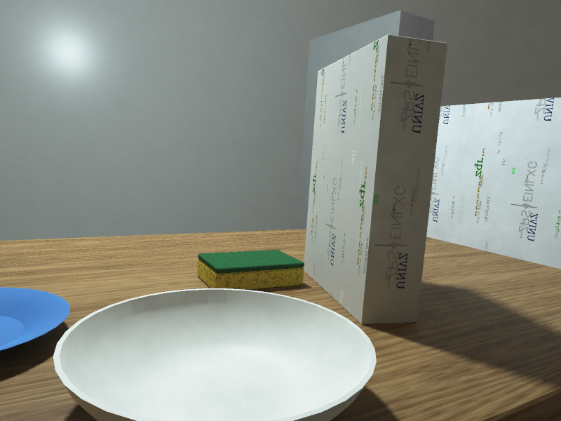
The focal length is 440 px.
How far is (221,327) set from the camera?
351 millimetres

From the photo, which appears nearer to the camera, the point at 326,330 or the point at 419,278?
the point at 326,330

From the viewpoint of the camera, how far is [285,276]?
0.526 meters

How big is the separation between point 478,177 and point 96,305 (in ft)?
2.396

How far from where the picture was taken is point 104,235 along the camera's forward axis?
107.45 inches

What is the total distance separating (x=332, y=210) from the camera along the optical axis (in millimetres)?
511

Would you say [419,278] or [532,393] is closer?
[532,393]

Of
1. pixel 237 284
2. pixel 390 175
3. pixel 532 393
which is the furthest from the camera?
pixel 237 284

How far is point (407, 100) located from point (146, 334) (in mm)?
302

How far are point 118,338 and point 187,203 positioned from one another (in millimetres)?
2680

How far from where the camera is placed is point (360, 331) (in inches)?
11.65

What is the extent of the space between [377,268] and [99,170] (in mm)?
2560

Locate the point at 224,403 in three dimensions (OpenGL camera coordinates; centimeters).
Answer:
(-3.4, -12.0, -27.0)

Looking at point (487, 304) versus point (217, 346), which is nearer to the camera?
point (217, 346)

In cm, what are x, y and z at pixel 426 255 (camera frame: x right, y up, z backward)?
(25.7, -7.9, -76.6)

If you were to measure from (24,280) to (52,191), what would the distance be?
233.5cm

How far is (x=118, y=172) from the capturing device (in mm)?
2713

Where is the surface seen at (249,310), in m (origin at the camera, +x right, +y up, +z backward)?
(-0.026, -0.083, -0.361)

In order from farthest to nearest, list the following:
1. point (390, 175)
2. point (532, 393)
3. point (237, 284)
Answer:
point (237, 284) → point (390, 175) → point (532, 393)

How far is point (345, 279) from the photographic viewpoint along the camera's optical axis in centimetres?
46.6

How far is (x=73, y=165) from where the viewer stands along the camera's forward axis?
2597 millimetres

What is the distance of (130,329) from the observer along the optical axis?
0.316 meters

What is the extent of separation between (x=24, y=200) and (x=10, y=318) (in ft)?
8.115
